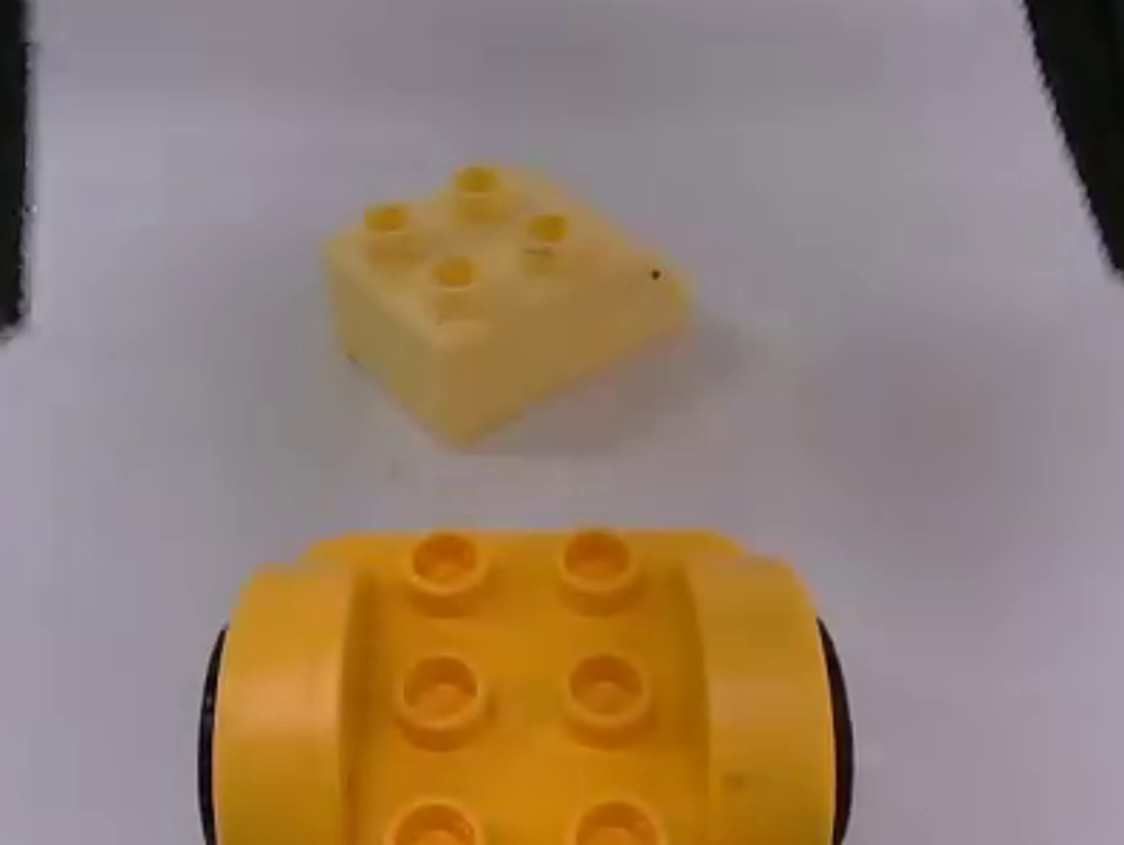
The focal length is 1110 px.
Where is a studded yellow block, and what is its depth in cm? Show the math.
Pixel: (487, 292)
Edges: (357, 358), (609, 223)
Span in the image = √((609 - 357)² + (358 - 223)²) = 286 px
Real span ≈ 4.3 cm
Distance from the camera = focal length × real span / span in the image = 1110 × 4.3 / 286 = 16.7 cm
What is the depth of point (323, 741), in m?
0.095
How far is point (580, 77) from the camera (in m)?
0.231
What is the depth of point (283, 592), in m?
0.106
